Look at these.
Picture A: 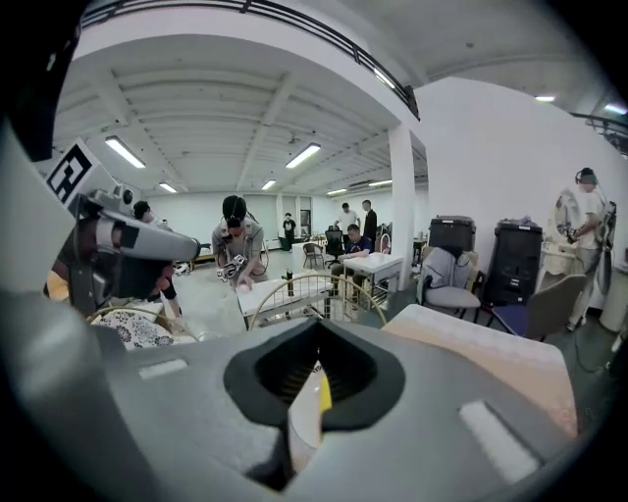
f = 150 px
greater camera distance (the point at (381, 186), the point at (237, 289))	point at (381, 186)
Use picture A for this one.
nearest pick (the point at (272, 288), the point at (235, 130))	point at (272, 288)
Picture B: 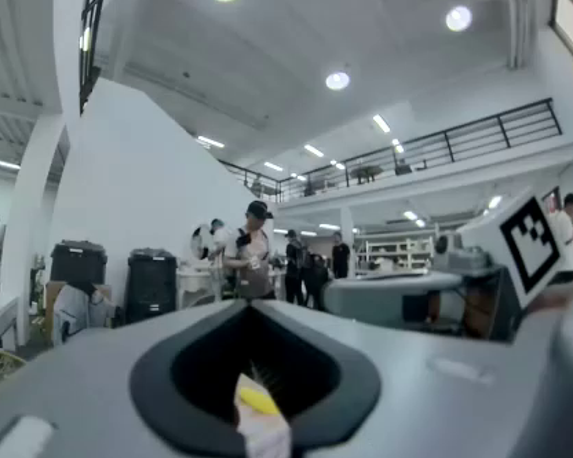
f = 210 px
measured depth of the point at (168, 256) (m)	2.18
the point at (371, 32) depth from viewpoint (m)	3.62
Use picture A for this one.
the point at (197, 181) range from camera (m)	3.63
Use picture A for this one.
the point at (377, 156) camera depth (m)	3.16
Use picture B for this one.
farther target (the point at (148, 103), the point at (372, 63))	point at (372, 63)
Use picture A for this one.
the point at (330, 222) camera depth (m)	5.56
